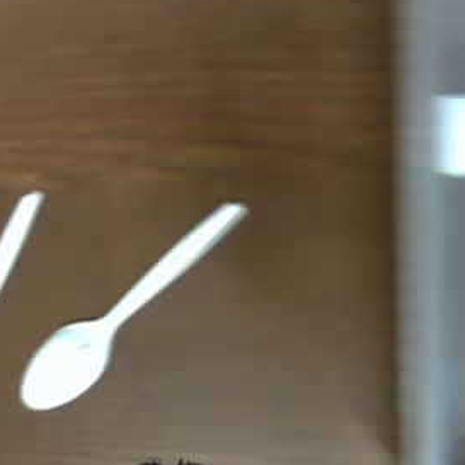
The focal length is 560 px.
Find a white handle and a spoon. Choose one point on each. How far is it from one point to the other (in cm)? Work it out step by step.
White handle: at (198, 242), depth ≈ 32.1 cm
Spoon: at (68, 361), depth ≈ 32.4 cm
Offset in the image plane ≈ 10.3 cm
Depth offset = 32.4 − 32.1 = 0.3 cm
Straight-line distance = √(offset in the image plane² + depth offset²) = √(10.3² + 0.3²) = 10.3 cm
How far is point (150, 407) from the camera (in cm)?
31.5
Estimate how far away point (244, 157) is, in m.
0.323
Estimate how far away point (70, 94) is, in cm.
34.6
